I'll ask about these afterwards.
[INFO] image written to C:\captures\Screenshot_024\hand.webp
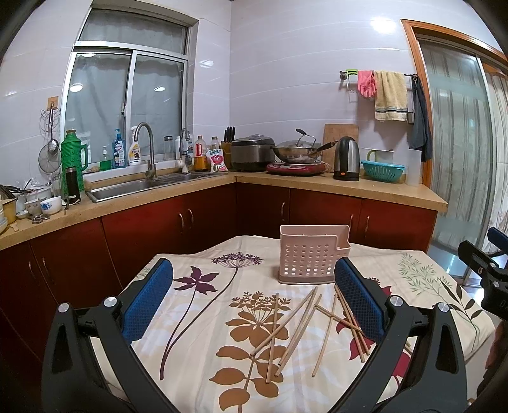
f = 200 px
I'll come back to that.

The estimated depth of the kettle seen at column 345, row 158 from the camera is 90.1 centimeters.
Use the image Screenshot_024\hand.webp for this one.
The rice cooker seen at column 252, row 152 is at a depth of 123.5 centimeters.
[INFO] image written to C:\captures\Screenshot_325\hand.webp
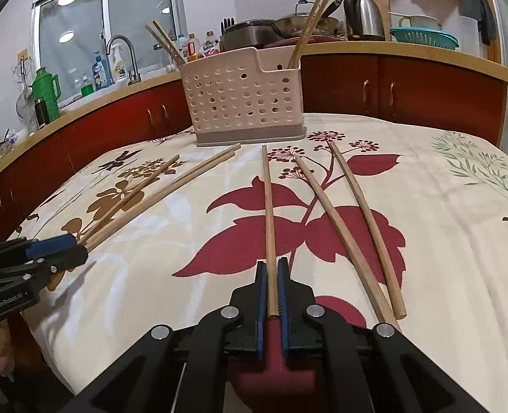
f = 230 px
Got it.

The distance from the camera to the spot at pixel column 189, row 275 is 14.0 centimeters.
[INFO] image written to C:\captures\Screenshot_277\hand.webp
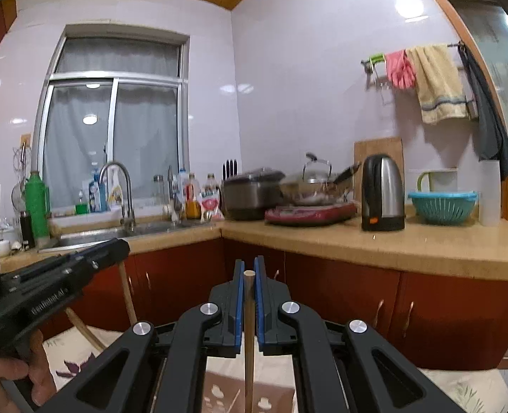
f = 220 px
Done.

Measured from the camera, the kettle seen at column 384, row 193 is 54.3 centimeters away.
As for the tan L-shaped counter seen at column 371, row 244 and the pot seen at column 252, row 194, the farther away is the pot.
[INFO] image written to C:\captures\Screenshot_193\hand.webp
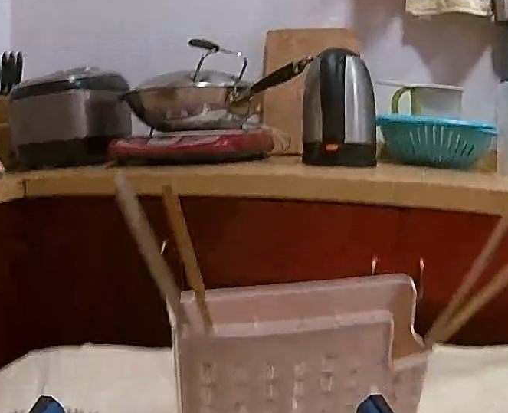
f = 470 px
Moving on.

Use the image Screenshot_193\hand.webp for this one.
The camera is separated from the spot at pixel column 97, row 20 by 141.8 centimeters.
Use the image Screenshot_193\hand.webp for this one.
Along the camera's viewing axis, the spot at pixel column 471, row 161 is 96.2 centimeters out.
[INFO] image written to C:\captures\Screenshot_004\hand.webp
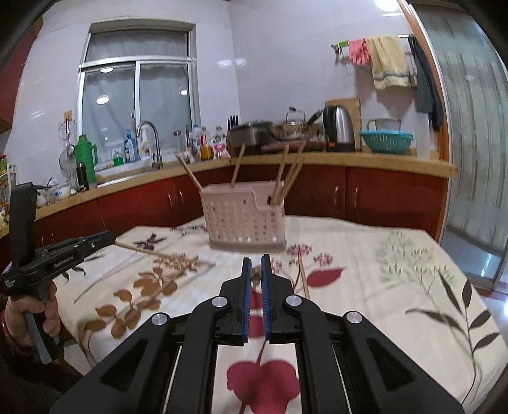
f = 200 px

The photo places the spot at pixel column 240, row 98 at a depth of 171.5 centimeters.
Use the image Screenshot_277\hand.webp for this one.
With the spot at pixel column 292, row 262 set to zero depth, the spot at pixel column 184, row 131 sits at 84.2 centimeters.
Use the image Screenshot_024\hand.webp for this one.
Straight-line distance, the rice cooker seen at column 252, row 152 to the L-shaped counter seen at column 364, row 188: 73.3 centimeters.
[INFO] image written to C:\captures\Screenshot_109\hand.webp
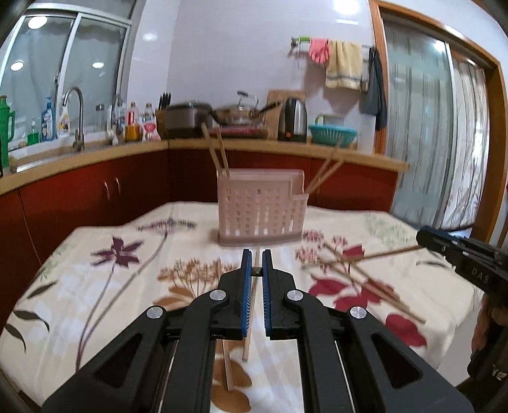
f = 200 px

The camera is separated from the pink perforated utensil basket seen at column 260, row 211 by 39.1 centimeters.
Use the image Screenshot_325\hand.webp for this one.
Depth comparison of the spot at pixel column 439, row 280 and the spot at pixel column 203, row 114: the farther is the spot at pixel column 203, row 114.
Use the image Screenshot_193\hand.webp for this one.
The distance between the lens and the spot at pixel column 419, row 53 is 117.9 centimeters.
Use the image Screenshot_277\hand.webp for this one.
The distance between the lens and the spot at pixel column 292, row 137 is 129.2 centimeters.
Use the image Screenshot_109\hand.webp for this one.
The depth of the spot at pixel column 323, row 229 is 50.4 centimeters.
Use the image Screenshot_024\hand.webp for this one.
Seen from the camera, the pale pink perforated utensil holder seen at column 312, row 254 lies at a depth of 45.3 centimeters.
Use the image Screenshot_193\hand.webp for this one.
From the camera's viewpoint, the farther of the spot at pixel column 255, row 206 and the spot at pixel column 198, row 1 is the spot at pixel column 198, row 1.
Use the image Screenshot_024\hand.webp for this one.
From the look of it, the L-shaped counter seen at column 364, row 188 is 77.8 centimeters from the camera.
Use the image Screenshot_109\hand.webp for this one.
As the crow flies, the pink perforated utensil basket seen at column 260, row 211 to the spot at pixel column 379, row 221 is 42.4 centimeters.
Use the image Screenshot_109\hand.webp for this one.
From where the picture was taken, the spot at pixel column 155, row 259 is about 34.8 centimeters away.
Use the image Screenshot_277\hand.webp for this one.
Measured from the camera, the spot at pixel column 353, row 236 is 55.9 centimeters away.
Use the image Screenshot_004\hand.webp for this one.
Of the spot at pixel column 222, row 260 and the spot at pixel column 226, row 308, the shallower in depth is the spot at pixel column 226, row 308.
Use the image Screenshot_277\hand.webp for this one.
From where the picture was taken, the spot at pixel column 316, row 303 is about 56.1 centimeters away.
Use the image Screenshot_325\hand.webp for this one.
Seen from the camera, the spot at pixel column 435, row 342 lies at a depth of 6.7 centimeters.
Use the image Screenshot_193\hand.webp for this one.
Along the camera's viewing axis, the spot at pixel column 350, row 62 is 85.3 centimeters out.
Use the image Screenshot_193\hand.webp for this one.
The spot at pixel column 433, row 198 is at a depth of 67.4 centimeters.
